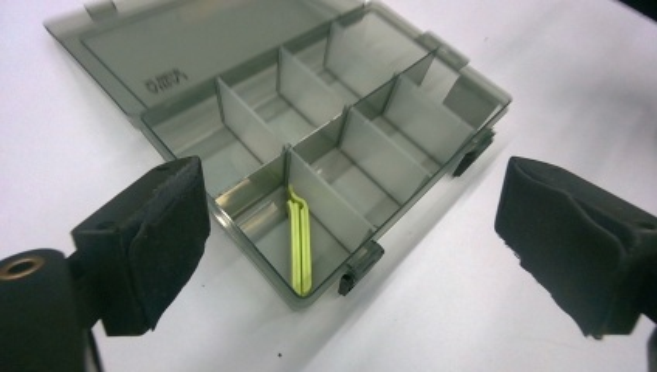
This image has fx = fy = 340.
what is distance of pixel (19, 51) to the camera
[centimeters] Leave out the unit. 24
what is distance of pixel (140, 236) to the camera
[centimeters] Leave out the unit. 6
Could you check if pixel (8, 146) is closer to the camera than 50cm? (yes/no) Yes
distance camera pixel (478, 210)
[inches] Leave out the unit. 9
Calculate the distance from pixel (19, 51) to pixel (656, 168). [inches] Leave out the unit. 20
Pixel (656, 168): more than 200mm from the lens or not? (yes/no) Yes
